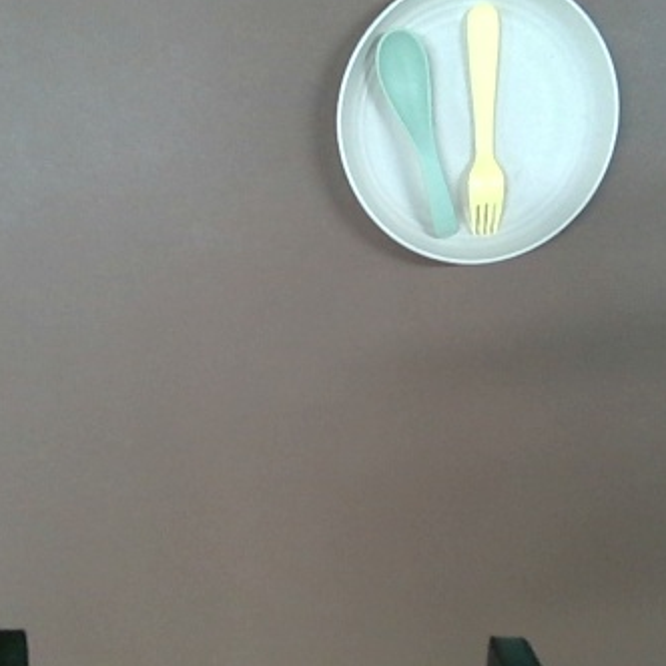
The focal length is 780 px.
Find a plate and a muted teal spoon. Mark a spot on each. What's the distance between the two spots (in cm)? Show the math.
Plate: at (556, 79), depth ≈ 55.9 cm
Muted teal spoon: at (402, 57), depth ≈ 54.8 cm
Difference across the image ≈ 11.4 cm
Depth difference = 55.9 - 54.8 = 1.1 cm
Straight-line distance = √(difference across the image² + depth difference²) = √(11.4² + 1.1²) = 11.5 cm
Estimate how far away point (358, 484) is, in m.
0.647
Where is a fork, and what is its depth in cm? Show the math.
Pixel: (486, 183)
Edge pixels: (484, 2), (486, 235)
Span in the image = √((486 - 484)² + (235 - 2)²) = 233 px
Actual span ≈ 16.1 cm
Depth = focal length · actual span / span in the image = 780 · 16.1 / 233 = 53.9 cm
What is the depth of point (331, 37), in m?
0.554
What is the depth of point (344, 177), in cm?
58.0
